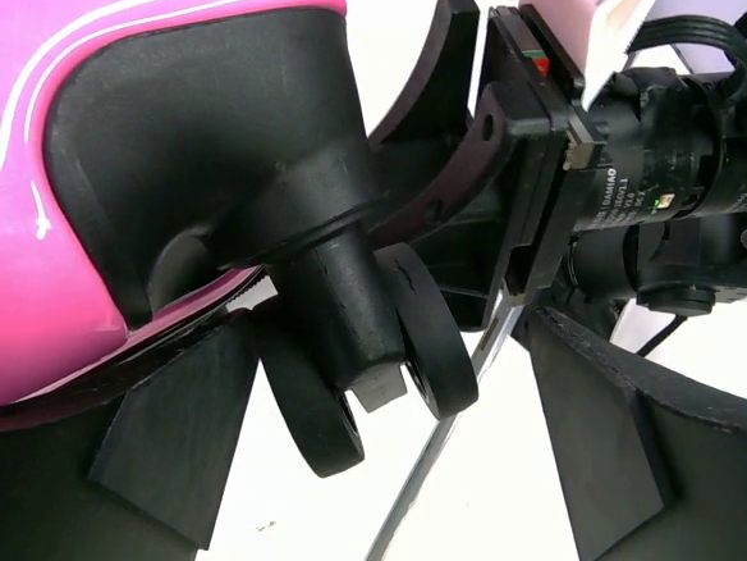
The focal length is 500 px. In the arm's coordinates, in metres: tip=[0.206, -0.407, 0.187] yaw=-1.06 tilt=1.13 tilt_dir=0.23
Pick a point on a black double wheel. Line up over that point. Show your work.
Black double wheel: at (371, 357)
Spot straight below the gripper: (253, 330)
Error right in the picture ~ -0.021 m (as if seen from straight overhead; perspective puts the point's pixel right of the landing spot)
Error up in the picture ~ -0.011 m
Picture right, in the arm's axes = (cos(yaw), sin(yaw)) = (cos(-1.06), sin(-1.06)) = (0.489, -0.872)
Picture up, in the arm's axes = (-sin(yaw), cos(yaw)) = (0.872, 0.489)
Move = error right * picture right + error up * picture up = -0.021 * (0.489, -0.872) + (-0.011) * (0.872, 0.489) = (-0.020, 0.013) m
New position = tip + move = (0.206, -0.407) + (-0.020, 0.013) = (0.186, -0.394) m
Length of the move = sqrt((-0.020)**2 + 0.013**2) = 0.024 m
Lined up before the move (within 0.02 m)? 0.024 >= 0.02, so no
